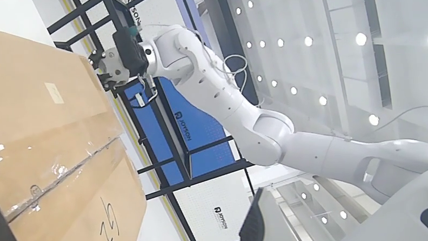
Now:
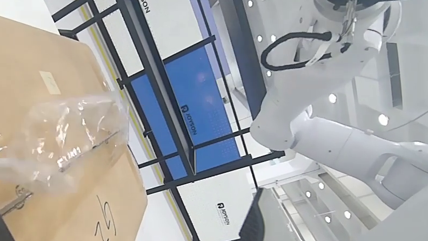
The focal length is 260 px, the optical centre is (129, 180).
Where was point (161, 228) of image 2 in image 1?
[159, 234]
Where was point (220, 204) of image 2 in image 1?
[217, 209]
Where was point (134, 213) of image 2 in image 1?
[135, 215]
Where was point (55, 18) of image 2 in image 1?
[50, 31]
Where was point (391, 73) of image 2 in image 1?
[379, 74]
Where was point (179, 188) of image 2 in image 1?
[176, 193]
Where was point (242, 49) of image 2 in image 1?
[231, 55]
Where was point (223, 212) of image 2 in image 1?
[220, 216]
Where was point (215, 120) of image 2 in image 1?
[209, 125]
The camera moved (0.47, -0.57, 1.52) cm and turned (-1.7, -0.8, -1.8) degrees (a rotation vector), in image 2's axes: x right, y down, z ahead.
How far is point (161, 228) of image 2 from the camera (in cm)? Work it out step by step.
Match in image 1: (159, 234)
Lens distortion: small
With the camera's turn undone = (159, 234) rotated by (1.7, 0.8, 1.8) degrees = (161, 227)
Parallax in y = 227 - 228 = -1 px, too small to triangulate
Depth by eye: about 282.0 cm
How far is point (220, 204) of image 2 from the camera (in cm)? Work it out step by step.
Match in image 1: (217, 209)
Lens distortion: small
With the camera's turn undone = (217, 209) rotated by (1.7, 0.8, 1.8) degrees = (220, 204)
Parallax in x = 220 - 220 = 0 px, too small to triangulate
Depth by eye: about 355.0 cm
